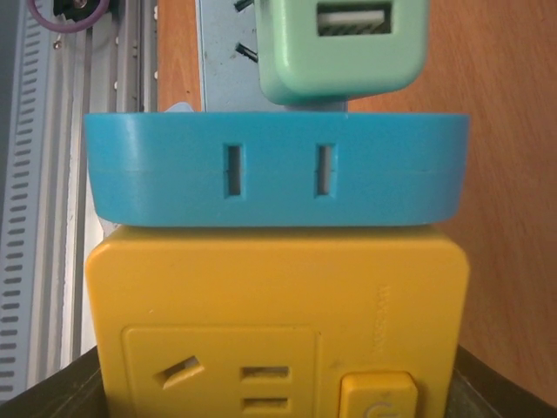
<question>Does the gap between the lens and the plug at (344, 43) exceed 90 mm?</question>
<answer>No.</answer>
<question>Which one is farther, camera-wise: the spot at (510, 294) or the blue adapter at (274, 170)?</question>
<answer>It would be the spot at (510, 294).</answer>
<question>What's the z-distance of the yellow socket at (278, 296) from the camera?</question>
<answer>54 mm or so.</answer>
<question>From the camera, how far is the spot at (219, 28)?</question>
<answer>Somewhere near 96 mm.</answer>
